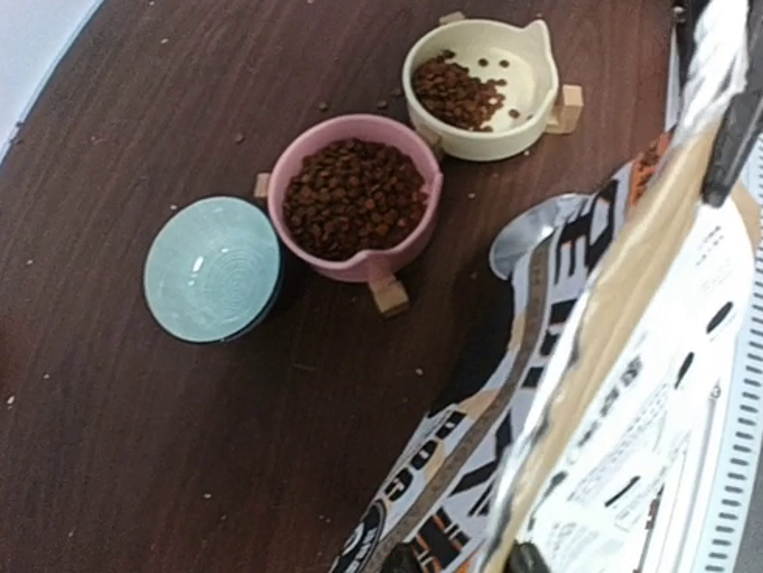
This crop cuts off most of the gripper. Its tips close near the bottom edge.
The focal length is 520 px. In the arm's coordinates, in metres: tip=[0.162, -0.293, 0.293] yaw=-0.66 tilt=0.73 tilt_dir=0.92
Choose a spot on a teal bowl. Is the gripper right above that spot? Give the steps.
Teal bowl: pixel (214, 260)
Going straight down, the gripper lands at: (462, 567)
Offset right in the picture ≈ -0.194 m
Offset up in the picture ≈ 0.160 m
Picture right, in the arm's axes = (cos(yaw), sin(yaw)) = (cos(-0.66), sin(-0.66)) = (0.790, -0.613)
Picture up, in the arm's axes = (-sin(yaw), cos(yaw)) = (0.613, 0.790)
Move = offset right × picture right + offset up × picture up = -0.194 × (0.790, -0.613) + 0.160 × (0.613, 0.790) = (-0.055, 0.245) m
Target = tip + move = (0.162, -0.293) + (-0.055, 0.245) = (0.107, -0.048) m
Distance to move = √((-0.055)² + 0.245²) = 0.251 m
Lined up (within 0.02 m)? 0.251 ≥ 0.02, so no
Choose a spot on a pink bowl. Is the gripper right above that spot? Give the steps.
Pink bowl: pixel (369, 265)
Going straight down, the gripper lands at: (462, 567)
Offset right in the picture ≈ -0.065 m
Offset up in the picture ≈ 0.148 m
Picture right, in the arm's axes = (cos(yaw), sin(yaw)) = (cos(-0.66), sin(-0.66)) = (0.790, -0.613)
Picture up, in the arm's axes = (-sin(yaw), cos(yaw)) = (0.613, 0.790)
Move = offset right × picture right + offset up × picture up = -0.065 × (0.790, -0.613) + 0.148 × (0.613, 0.790) = (0.039, 0.157) m
Target = tip + move = (0.162, -0.293) + (0.039, 0.157) = (0.201, -0.136) m
Distance to move = √(0.039² + 0.157²) = 0.162 m
Lined up (within 0.02 m)? 0.162 ≥ 0.02, so no
